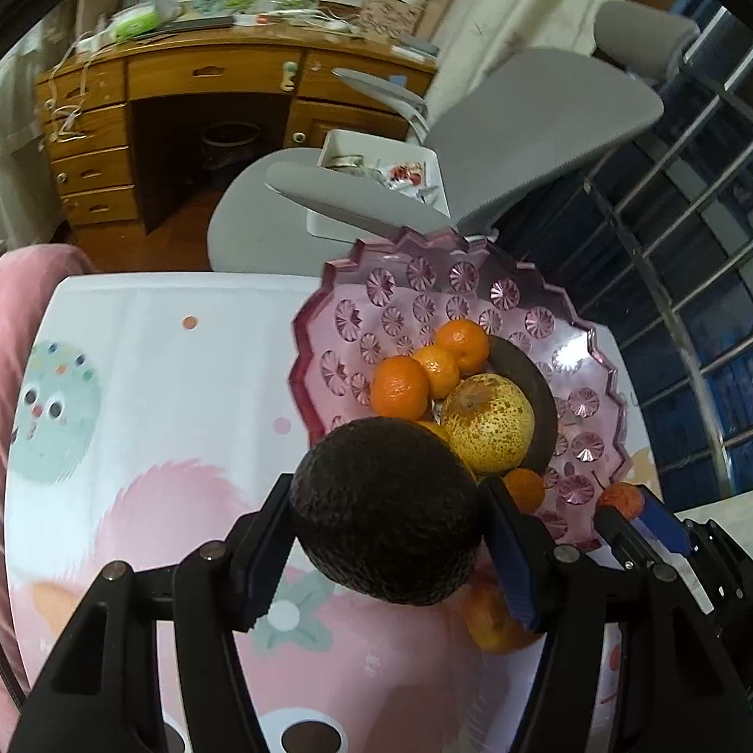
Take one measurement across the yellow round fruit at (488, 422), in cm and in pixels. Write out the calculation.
Real size ≈ 6.5 cm
Opposite edges: (455, 389), (523, 457)
Size in the image = √((523 − 455)² + (457 − 389)²) = 96 px
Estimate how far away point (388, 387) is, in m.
0.219
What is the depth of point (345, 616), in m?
0.198
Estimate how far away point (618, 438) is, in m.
0.250
